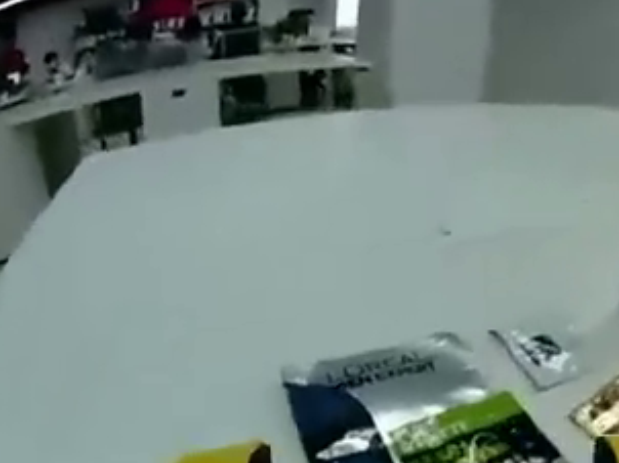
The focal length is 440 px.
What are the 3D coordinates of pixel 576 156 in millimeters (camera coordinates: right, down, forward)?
(508, -153, 715)

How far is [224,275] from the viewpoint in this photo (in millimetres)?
442

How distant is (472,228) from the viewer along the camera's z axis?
464 millimetres

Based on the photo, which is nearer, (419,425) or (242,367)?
(419,425)

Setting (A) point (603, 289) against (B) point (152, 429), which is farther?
(A) point (603, 289)

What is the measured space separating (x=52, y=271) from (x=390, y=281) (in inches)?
18.35

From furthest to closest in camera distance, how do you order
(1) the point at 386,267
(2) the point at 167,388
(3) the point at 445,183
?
(3) the point at 445,183, (1) the point at 386,267, (2) the point at 167,388

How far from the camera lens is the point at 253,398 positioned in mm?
270

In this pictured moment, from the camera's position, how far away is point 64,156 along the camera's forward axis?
252.8 centimetres

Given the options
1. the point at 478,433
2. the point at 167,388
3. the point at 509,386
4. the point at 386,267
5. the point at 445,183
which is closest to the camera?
the point at 478,433

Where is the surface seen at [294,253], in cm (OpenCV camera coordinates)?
(-1.7, 2.3, 46.7)

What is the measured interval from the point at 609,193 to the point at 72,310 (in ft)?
2.33

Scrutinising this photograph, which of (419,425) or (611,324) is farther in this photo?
(611,324)

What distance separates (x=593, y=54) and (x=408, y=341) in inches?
112.53

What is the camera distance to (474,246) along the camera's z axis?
42.1 centimetres

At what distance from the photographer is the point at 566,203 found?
0.50 meters

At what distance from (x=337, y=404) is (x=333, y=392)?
0.01 meters

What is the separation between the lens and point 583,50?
89.89 inches

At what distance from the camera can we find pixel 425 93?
260.7 centimetres

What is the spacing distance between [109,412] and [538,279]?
36.8cm

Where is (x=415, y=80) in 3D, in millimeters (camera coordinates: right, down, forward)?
(628, -955, 2563)

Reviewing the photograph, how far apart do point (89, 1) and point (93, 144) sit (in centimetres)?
257.7

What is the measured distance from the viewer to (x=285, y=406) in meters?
0.26
